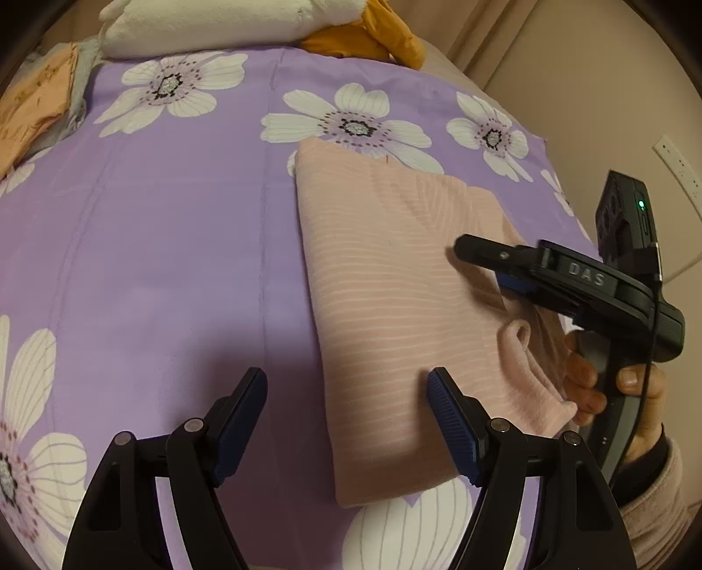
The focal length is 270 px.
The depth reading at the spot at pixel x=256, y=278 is 165 millimeters.
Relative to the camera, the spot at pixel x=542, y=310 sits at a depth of 192 millimeters.
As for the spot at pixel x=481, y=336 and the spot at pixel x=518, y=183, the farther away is the spot at pixel x=518, y=183.
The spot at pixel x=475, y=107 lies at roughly 379 millimeters from the camera.
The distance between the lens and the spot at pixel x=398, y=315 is 142 millimeters.
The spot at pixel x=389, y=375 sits 125 millimeters from the camera.
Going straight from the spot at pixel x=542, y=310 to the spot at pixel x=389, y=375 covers 165 millimeters.
